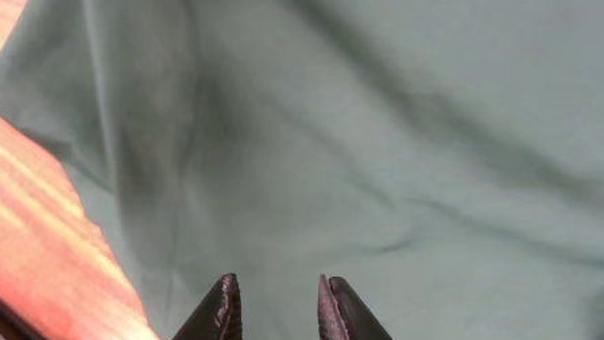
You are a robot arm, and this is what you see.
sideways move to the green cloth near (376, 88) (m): 0.05 right
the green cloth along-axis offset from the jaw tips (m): 0.15
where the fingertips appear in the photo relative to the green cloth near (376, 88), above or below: below
